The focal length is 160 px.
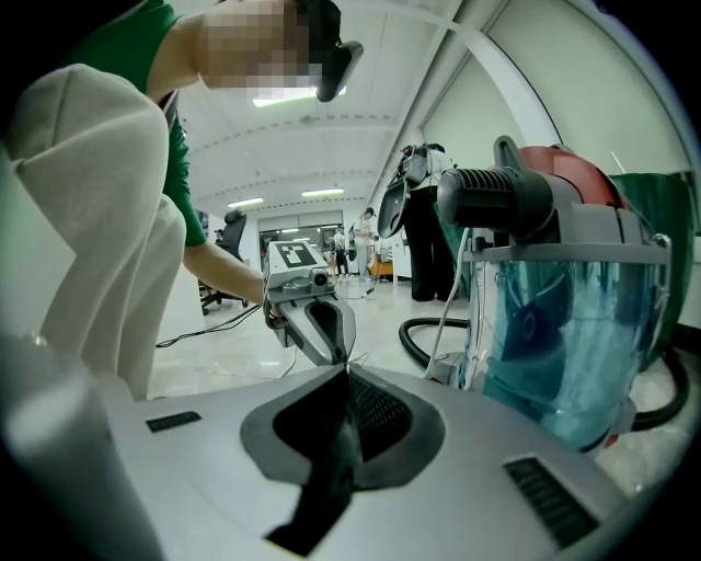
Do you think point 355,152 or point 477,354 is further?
point 355,152

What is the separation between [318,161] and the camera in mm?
3284

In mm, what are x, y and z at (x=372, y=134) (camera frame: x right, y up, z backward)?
(444, 2841, -2495)

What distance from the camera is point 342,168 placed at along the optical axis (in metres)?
3.672

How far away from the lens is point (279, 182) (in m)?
3.885

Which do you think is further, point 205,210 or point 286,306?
point 205,210

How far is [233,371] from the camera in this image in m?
0.441

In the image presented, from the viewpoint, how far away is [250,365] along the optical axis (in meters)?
0.490

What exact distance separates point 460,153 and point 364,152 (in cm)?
240.8

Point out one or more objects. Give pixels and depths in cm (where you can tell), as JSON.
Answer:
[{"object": "canister", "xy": [570, 328]}, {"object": "black hose", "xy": [404, 333], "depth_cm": 58.8}]

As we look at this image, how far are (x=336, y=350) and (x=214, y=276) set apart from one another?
1.094ft

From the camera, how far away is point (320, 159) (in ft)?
10.561

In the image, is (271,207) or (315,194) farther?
(271,207)

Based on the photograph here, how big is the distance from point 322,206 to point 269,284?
564.1 centimetres

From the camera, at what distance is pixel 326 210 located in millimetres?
5198

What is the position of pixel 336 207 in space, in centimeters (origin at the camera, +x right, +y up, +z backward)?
(-42.1, 254.0, -520.4)

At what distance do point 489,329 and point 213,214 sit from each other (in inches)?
265.23

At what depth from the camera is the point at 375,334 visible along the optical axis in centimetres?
71.2
